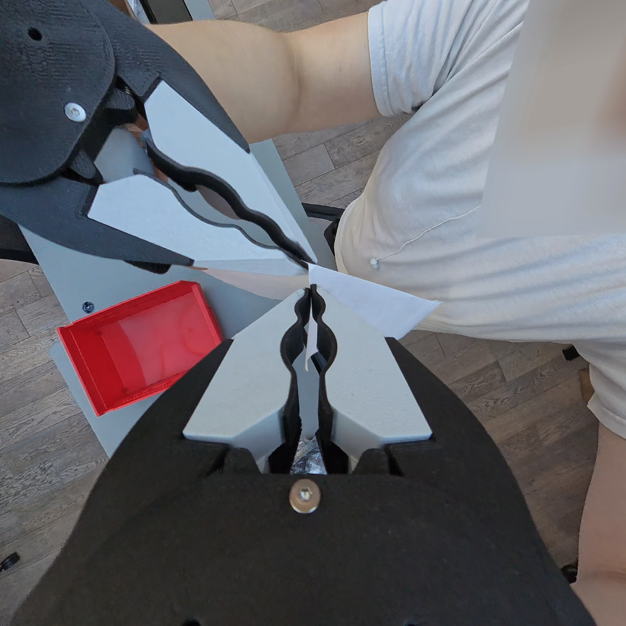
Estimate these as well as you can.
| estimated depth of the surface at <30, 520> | 148.3 centimeters |
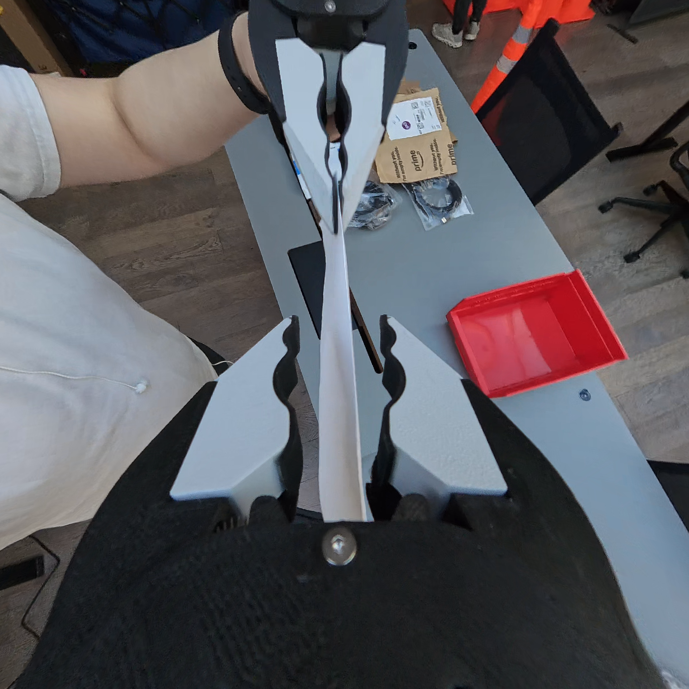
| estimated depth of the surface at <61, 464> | 31.0 centimeters |
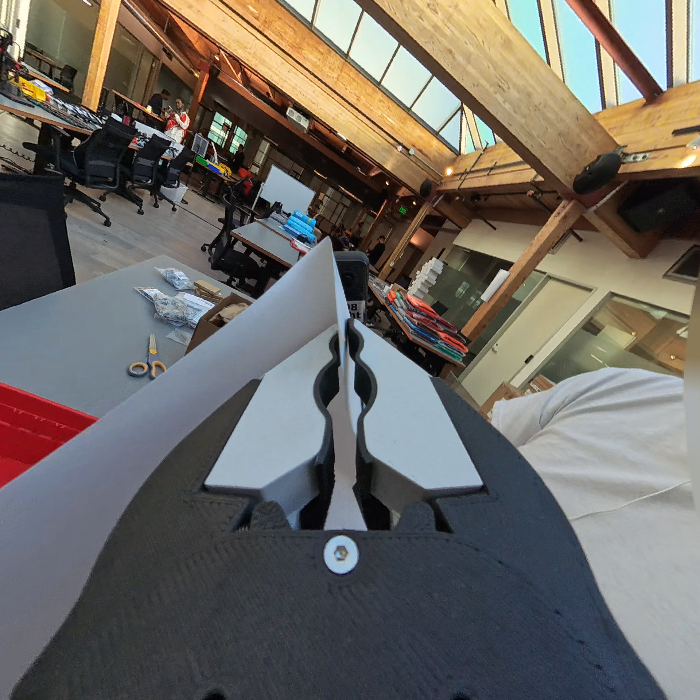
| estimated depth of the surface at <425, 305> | 339.5 centimeters |
